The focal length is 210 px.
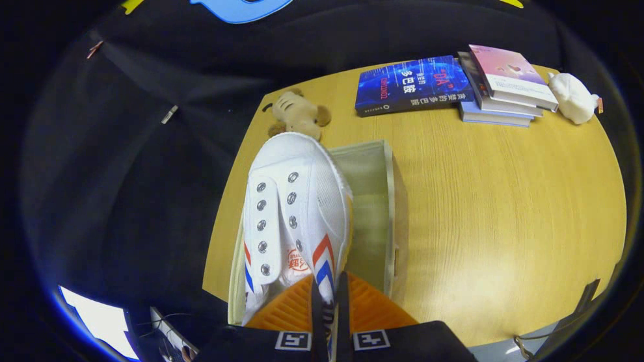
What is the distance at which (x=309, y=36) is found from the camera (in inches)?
21.90

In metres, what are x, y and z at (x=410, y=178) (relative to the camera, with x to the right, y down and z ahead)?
(0.159, -0.007, 0.361)

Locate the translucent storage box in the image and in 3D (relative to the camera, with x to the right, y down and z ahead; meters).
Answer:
(376,208), at (0.094, 0.054, 0.357)

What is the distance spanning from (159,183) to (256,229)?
91.0 cm

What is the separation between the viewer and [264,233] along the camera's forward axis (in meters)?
0.14

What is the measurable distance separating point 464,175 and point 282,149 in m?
0.32

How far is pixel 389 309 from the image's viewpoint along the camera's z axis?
8.5cm

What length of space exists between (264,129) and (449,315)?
0.76m

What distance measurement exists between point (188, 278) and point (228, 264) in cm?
55.8

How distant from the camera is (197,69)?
702 mm

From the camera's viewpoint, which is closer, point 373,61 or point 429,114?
point 429,114

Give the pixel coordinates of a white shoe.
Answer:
(294, 221)

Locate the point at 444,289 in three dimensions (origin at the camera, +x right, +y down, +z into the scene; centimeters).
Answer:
(18.1, 18.4, 24.0)

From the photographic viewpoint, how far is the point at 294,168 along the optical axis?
15.3cm

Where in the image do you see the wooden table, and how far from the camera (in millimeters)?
(496, 208), 258 millimeters

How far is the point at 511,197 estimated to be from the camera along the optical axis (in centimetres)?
25.0

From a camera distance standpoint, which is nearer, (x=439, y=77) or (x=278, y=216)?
(x=278, y=216)

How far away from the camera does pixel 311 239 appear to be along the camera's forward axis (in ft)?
0.42

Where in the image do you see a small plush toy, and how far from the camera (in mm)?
[299, 114], 515 mm

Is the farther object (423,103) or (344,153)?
(423,103)

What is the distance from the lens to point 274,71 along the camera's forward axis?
0.73m
